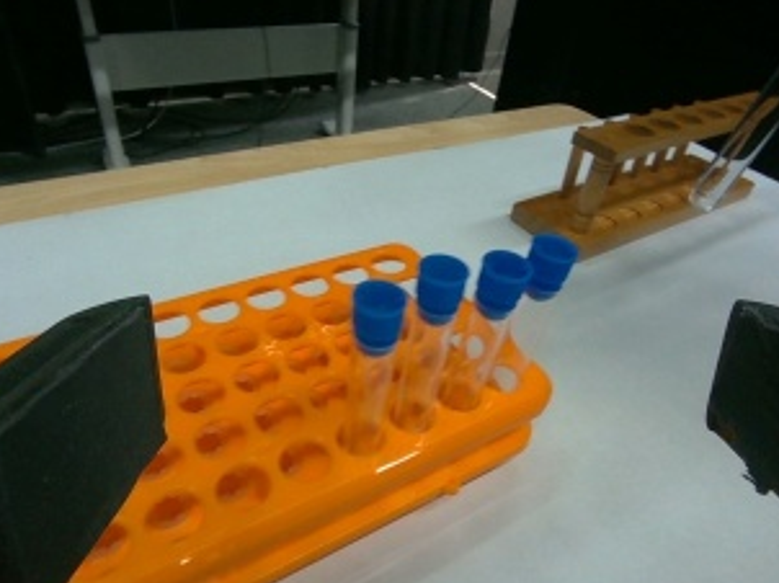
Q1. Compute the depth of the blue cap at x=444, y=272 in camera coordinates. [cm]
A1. 17.6 centimeters

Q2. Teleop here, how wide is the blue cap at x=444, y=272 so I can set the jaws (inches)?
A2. 0.6 inches

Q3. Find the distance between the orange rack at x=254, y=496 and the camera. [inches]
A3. 7.4 inches

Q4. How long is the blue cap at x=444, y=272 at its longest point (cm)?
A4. 2.2 centimeters

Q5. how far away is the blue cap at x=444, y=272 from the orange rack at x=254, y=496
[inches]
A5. 3.9 inches

